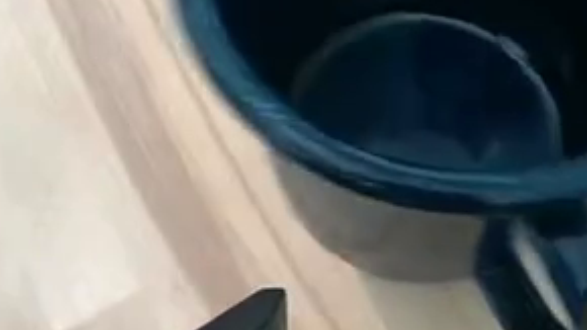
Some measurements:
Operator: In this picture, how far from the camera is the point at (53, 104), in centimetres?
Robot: 38.2 centimetres or so.
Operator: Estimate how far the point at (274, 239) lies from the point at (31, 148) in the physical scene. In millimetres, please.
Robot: Straight line: 140 millimetres.
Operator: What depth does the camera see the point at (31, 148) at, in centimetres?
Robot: Looks like 37.3 centimetres.
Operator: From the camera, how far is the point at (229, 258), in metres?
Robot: Roughly 0.339 metres from the viewpoint.
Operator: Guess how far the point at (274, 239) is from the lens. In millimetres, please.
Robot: Depth: 340 millimetres.
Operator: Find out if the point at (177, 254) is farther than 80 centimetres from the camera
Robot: no
